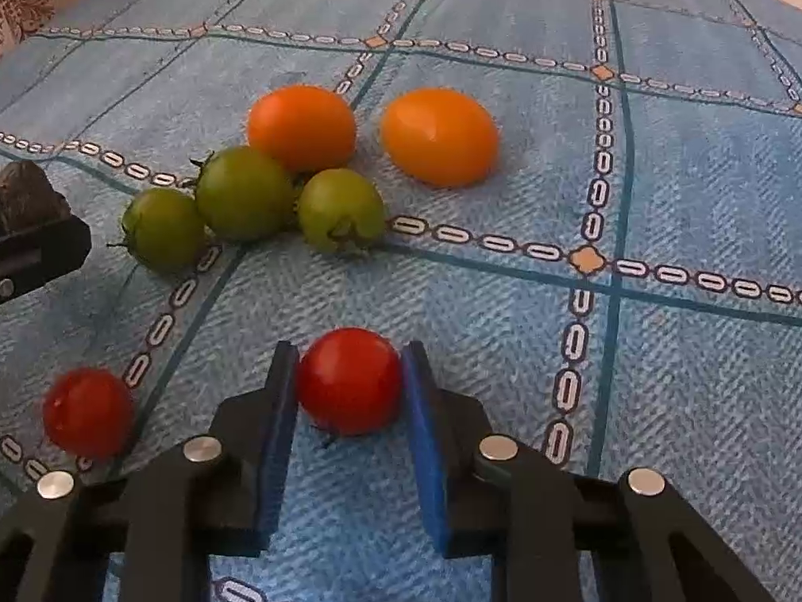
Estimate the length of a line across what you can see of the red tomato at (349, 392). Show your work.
True size: about 2.7 cm
Endpoints: (349, 326), (349, 436)
Apparent size = 436 - 326 = 110 px
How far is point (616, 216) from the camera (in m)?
0.158
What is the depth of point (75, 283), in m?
0.171
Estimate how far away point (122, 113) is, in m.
0.240
